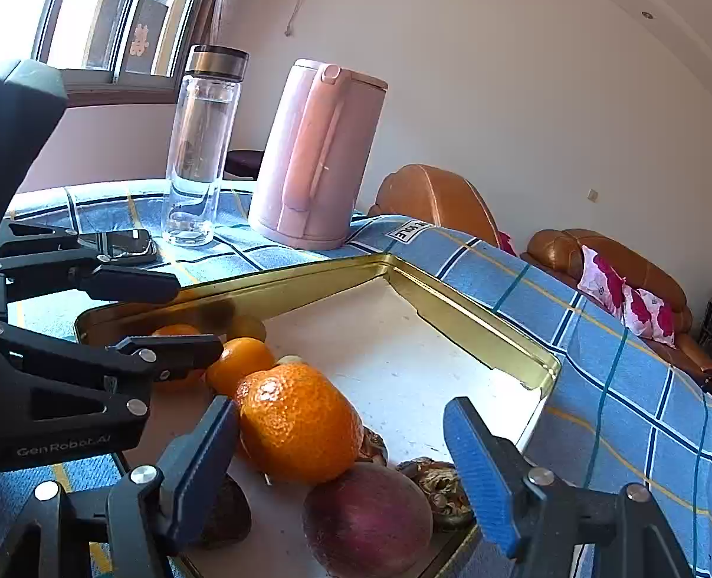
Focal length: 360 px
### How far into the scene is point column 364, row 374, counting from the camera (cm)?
~24.9 cm

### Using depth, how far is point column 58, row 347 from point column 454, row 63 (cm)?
~261.9 cm

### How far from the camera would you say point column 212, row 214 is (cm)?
~37.3 cm

